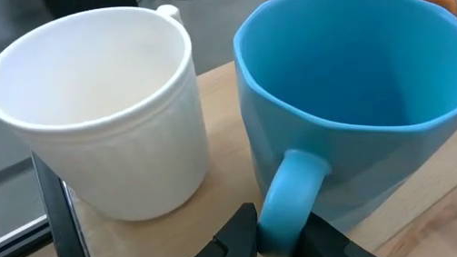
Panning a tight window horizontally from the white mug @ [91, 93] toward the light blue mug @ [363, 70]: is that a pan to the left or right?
right
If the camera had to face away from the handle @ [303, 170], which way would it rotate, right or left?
left
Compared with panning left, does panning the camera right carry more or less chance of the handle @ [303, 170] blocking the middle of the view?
more
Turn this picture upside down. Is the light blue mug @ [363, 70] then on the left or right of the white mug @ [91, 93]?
left
